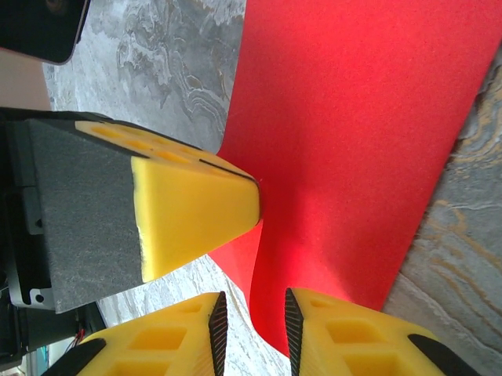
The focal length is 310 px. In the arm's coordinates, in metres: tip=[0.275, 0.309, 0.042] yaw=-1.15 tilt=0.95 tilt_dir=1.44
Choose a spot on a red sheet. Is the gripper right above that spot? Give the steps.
Red sheet: pixel (354, 90)
Where the gripper would land: (311, 285)
Offset right in the picture ≈ 0.020 m
Offset up in the picture ≈ 0.065 m
Picture right, in the arm's axes = (cos(yaw), sin(yaw)) = (cos(-1.15), sin(-1.15)) = (0.408, -0.913)
Picture up, in the arm's axes = (-sin(yaw), cos(yaw)) = (0.913, 0.408)
Move = offset right · picture right + offset up · picture up = 0.020 · (0.408, -0.913) + 0.065 · (0.913, 0.408) = (0.068, 0.008) m
Target = tip + move = (0.275, 0.309) + (0.068, 0.008) = (0.343, 0.317) m
Length of the move = √(0.068² + 0.008²) = 0.068 m
Lined up (within 0.02 m)? 0.068 ≥ 0.02, so no
